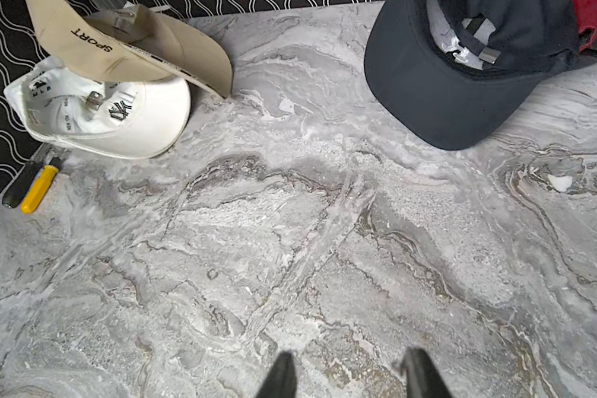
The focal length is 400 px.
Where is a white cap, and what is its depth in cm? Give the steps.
Position in the image: (124, 120)
Opposite edges: (5, 93), (185, 123)
Size in pixels = √((185 - 5)² + (123 - 93)²) = 182 px
Physical size ≈ 26.1 cm
Depth = focal length · physical size / size in pixels = 400 · 26.1 / 182 = 57.4 cm
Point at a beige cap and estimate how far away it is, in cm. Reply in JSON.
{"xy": [108, 54], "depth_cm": 47.3}
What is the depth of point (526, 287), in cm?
34.3
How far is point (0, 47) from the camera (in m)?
0.704
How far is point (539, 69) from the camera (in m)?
0.383
